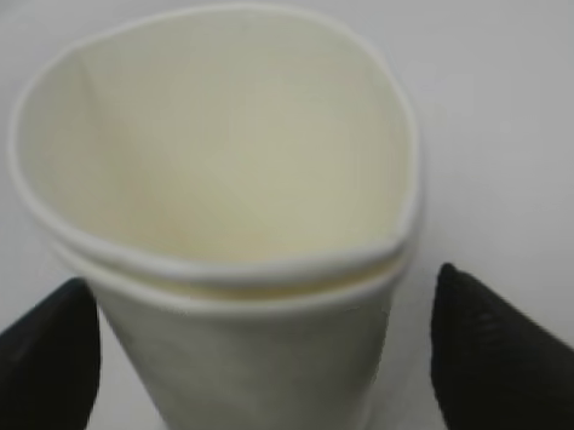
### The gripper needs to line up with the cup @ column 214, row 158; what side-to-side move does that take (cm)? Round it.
1 cm left, roughly.

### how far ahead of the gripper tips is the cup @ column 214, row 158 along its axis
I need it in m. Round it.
Looks like 0.04 m.

